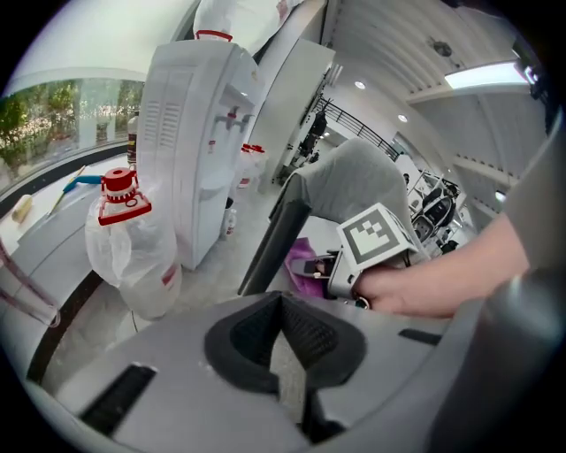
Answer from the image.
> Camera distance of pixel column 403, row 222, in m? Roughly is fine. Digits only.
0.36
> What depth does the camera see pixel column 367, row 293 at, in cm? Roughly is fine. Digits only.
13
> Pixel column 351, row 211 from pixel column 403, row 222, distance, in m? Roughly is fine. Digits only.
0.19
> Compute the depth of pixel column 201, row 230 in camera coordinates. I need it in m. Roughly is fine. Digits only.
0.50
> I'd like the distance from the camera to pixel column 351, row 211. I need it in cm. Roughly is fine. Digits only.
41
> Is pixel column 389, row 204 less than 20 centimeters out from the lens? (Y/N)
N.
